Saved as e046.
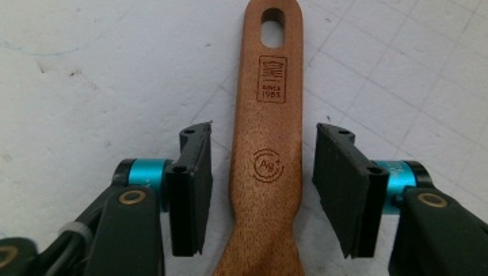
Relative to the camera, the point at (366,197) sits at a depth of 6.8 cm.
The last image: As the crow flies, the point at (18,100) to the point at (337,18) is 13.6 cm.
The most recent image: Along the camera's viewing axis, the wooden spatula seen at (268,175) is 10.0 cm out.
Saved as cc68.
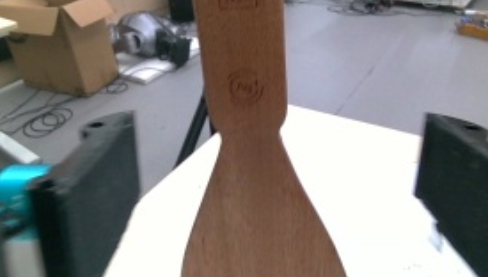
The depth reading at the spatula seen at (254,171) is 11.7 cm.
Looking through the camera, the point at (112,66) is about 230.0 cm away.
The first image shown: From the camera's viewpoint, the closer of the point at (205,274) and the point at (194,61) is the point at (205,274).
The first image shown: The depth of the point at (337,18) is 12.9 cm.
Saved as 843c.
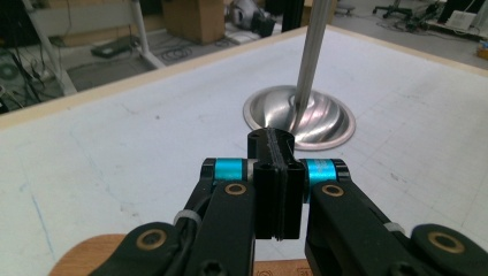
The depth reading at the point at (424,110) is 35.7 cm.
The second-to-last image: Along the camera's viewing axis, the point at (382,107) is 197.5 cm out.
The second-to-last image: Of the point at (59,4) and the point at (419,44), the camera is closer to the point at (59,4).
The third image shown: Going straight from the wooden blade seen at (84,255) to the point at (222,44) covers 230.5 cm.
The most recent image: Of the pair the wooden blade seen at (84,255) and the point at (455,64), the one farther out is the point at (455,64).
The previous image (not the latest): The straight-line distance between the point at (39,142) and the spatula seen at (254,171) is 195.4 cm.
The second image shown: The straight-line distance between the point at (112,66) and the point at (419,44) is 206.1 cm.
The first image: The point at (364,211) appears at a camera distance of 6.9 cm.
